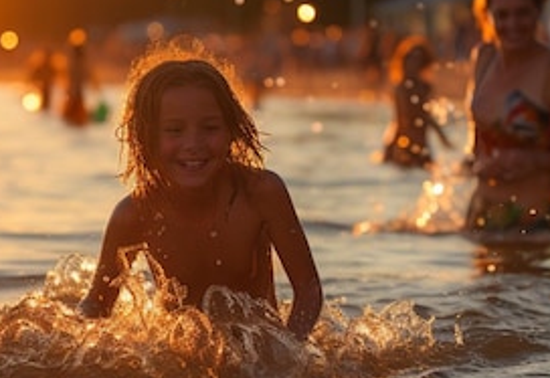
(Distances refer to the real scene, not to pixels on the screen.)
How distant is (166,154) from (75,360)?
762 mm

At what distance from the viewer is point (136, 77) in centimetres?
636

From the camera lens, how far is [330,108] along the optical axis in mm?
38773

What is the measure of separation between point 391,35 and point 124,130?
38097mm

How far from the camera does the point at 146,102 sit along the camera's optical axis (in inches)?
243

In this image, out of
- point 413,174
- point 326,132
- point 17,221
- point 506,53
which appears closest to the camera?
point 506,53

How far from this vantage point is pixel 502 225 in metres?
10.2

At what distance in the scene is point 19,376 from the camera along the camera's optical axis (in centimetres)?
622

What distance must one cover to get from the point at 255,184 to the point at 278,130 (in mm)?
22365

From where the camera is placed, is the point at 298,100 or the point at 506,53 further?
the point at 298,100

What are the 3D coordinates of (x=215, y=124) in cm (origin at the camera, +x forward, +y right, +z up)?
(614, -19, 21)

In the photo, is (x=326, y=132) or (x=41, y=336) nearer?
(x=41, y=336)

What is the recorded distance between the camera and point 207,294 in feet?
21.0

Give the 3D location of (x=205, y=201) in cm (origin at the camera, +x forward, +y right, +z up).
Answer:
(634, -23, -4)

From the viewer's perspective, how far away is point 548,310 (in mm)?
8006

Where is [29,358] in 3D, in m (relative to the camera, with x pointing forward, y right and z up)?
(6.42, -0.82, -0.57)

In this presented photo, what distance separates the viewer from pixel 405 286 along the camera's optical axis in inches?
356

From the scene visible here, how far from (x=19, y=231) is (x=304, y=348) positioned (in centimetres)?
611

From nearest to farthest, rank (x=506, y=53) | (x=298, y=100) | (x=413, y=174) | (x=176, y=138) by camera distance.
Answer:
(x=176, y=138), (x=506, y=53), (x=413, y=174), (x=298, y=100)

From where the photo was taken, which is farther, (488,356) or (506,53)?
(506,53)

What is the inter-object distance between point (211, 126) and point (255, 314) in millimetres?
652

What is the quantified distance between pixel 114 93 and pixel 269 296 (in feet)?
164

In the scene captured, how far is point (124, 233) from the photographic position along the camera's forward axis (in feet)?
21.1
